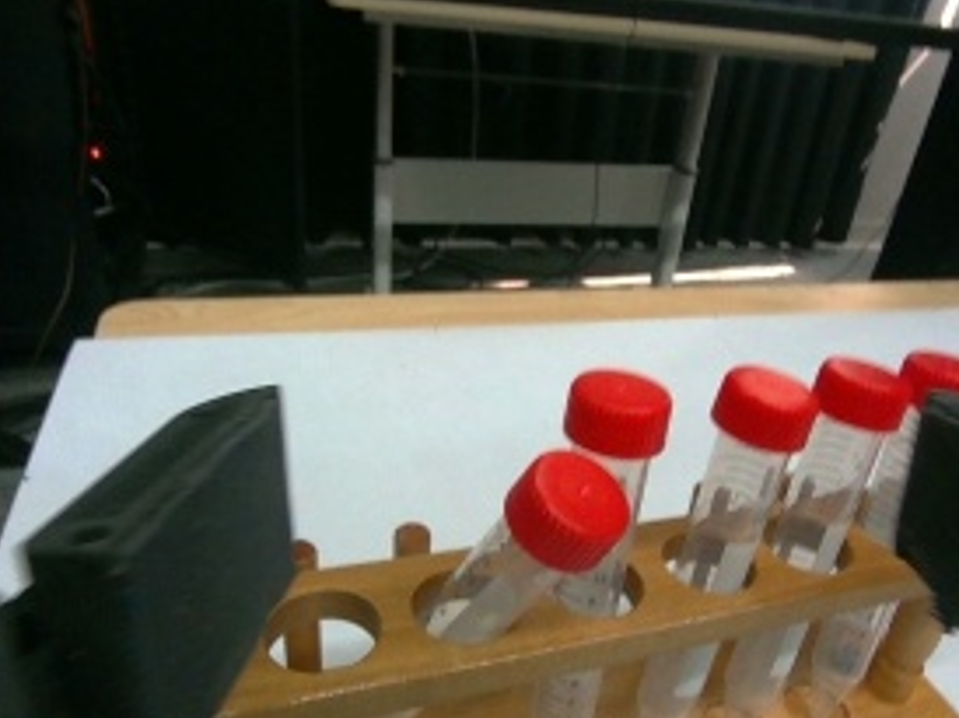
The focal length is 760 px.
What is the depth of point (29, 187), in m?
1.205
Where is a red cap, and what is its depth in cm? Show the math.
Pixel: (565, 502)
Endpoints: (526, 471), (608, 552)
Span in the image = √((608 - 526)² + (552 - 471)²) = 115 px
Real span ≈ 2.0 cm
Distance = focal length × real span / span in the image = 760 × 2.0 / 115 = 13.2 cm
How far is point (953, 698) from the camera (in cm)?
26.4
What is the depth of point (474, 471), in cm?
34.9
